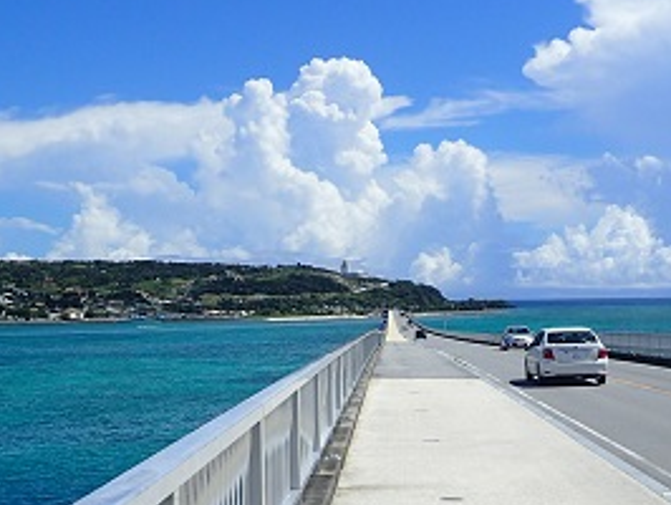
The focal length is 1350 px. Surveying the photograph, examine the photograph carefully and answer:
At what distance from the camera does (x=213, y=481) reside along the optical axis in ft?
19.9

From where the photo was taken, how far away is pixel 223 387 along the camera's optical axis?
70.1 meters

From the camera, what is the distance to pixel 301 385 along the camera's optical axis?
36.0ft

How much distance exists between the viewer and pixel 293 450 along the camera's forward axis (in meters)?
11.3

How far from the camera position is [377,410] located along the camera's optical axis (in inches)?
1035

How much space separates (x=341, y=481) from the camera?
14.8 metres

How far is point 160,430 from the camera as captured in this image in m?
45.4

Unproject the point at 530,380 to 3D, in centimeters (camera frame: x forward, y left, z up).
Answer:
(3761, -548, -358)

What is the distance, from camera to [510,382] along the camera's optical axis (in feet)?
122

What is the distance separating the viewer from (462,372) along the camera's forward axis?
4290 centimetres
